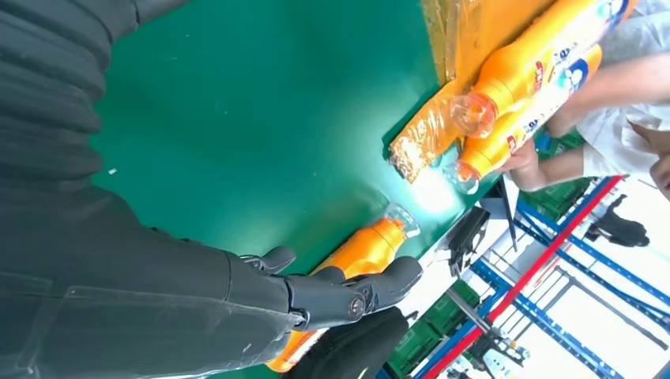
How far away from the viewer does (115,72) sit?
0.202 metres

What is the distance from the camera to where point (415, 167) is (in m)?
0.513

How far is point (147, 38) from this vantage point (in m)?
0.204

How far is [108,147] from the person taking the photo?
223 mm

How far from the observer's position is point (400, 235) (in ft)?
1.636

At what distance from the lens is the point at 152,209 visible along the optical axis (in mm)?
270

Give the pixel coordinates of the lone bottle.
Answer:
[359,252]

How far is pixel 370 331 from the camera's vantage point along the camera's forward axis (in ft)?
2.023
